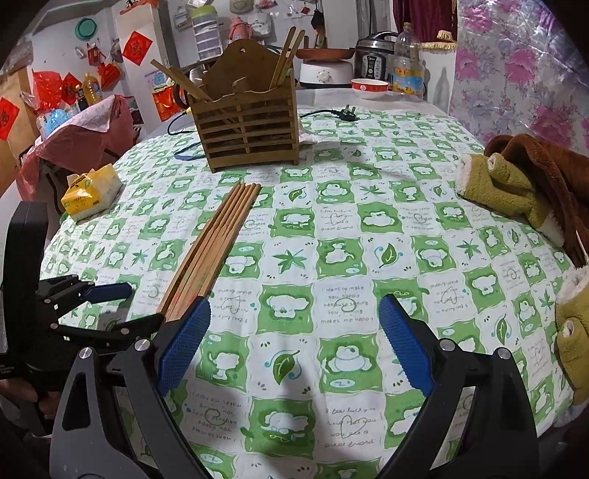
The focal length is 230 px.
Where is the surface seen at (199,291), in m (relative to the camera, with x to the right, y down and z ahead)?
(-0.086, 0.050, 0.187)

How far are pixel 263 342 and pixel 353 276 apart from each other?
3.58 inches

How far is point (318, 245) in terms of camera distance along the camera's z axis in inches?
8.36

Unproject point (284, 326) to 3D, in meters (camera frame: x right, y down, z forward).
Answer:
(-0.008, 0.069, 0.163)

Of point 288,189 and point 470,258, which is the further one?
point 288,189

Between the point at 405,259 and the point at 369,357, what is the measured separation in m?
0.096

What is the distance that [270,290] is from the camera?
0.609 feet

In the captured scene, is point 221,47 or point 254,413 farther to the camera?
point 221,47

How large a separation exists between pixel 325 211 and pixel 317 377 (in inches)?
6.54

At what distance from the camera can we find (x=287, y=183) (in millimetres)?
286

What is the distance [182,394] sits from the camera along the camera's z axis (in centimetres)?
12.6

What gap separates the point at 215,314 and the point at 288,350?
69mm

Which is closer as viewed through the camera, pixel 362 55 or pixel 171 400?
pixel 171 400

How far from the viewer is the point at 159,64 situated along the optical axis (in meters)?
0.185

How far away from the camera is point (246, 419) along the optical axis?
0.114 metres

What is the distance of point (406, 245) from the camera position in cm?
20.0

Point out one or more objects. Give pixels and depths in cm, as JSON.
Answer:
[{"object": "holder", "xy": [246, 125], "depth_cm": 28.1}]

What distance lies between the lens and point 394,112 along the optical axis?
46.4cm
